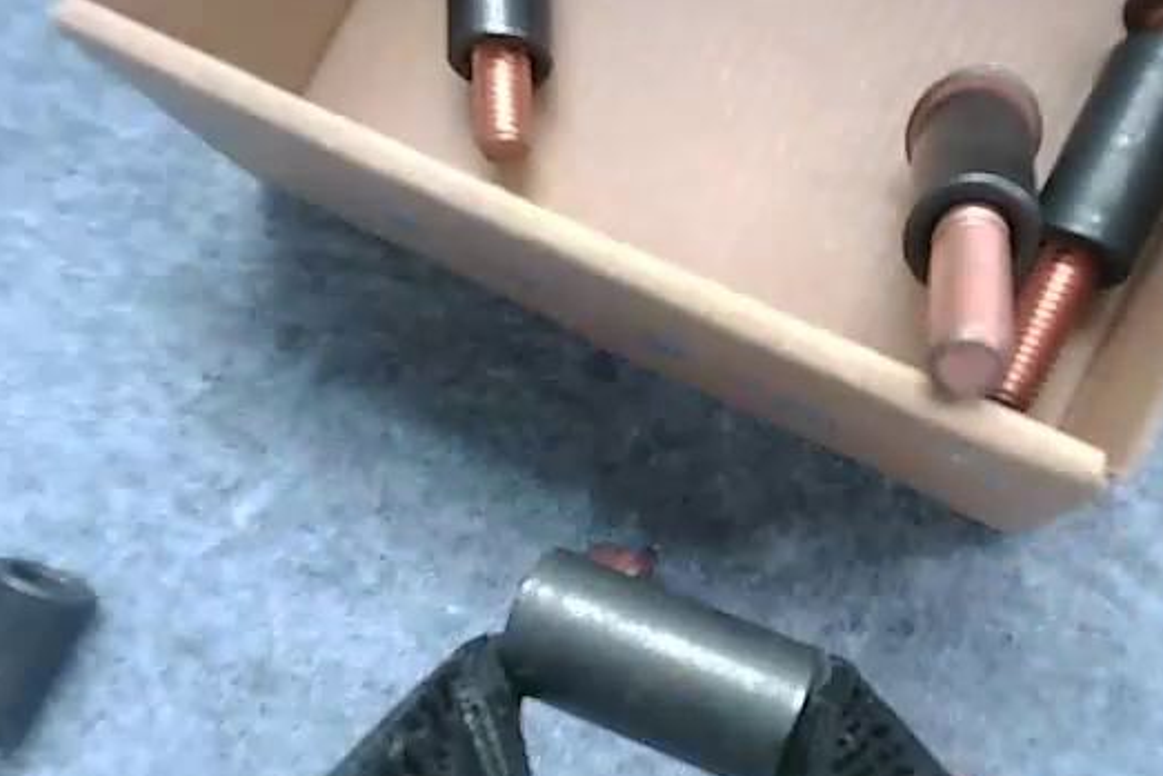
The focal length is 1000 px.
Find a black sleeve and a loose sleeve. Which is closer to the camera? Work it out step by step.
Black sleeve: pixel (659, 670), depth ≈ 11.2 cm
Loose sleeve: pixel (7, 652), depth ≈ 16.7 cm
Compare the depths: 11.2 < 16.7
Closer to the camera: black sleeve
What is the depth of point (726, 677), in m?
0.112
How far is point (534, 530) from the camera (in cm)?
17.2
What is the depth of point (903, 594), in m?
0.163
